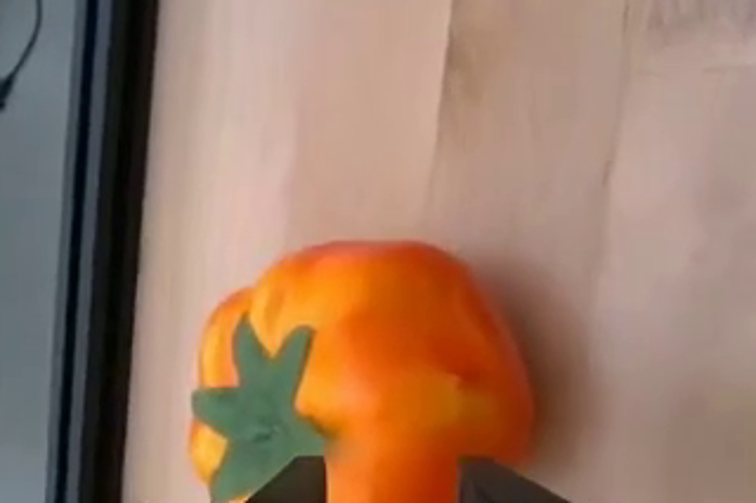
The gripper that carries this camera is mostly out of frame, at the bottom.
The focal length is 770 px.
the tomato-like orange fruit near (x=409, y=393) distance along gripper axis:
4.1 centimetres
side offset from the fingertips to the tomato-like orange fruit near (x=409, y=393):
Right by 0.5 centimetres
